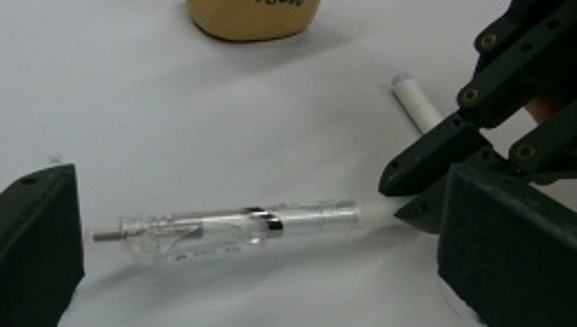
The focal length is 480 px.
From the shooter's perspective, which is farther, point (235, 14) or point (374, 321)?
point (235, 14)

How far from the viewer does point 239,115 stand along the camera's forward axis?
23.7cm

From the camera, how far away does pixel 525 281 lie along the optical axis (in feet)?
0.273

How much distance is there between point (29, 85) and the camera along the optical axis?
218mm

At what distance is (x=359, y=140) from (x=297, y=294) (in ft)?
0.319

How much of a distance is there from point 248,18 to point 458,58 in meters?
0.146

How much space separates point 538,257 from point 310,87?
19.8 cm

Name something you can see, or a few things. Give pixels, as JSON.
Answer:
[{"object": "clear pen", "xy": [242, 224]}]

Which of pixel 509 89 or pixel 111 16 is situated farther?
pixel 111 16

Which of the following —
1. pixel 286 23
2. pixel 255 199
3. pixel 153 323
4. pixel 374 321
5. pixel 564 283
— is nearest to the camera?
pixel 564 283

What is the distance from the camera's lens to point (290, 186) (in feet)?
0.694

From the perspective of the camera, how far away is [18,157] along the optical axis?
0.609 feet

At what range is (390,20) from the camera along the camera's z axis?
1.141 ft

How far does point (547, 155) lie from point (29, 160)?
188mm

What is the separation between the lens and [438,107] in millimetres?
283

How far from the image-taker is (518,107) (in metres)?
0.189

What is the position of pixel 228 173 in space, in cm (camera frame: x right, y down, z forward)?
(-2.6, 0.4, 20.8)

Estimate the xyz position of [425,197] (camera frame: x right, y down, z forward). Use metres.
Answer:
(0.049, 0.012, 0.182)
